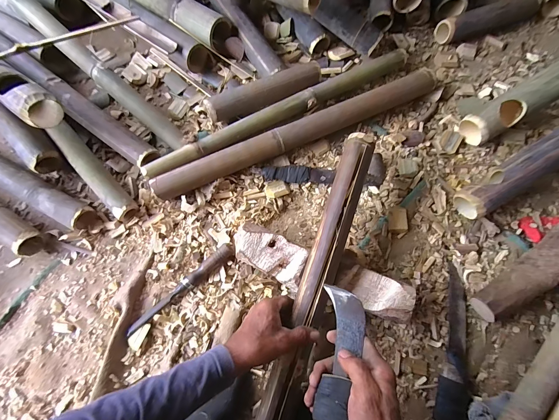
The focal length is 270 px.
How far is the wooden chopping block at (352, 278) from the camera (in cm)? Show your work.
Edges: (233, 242), (412, 312)
Actual size ≈ 35.7 cm
Size in the image = √((412 - 233)² + (312 - 242)²) = 192 px
Depth = focal length × actual size / size in the image = 270 × 35.7 / 192 = 50.2 cm
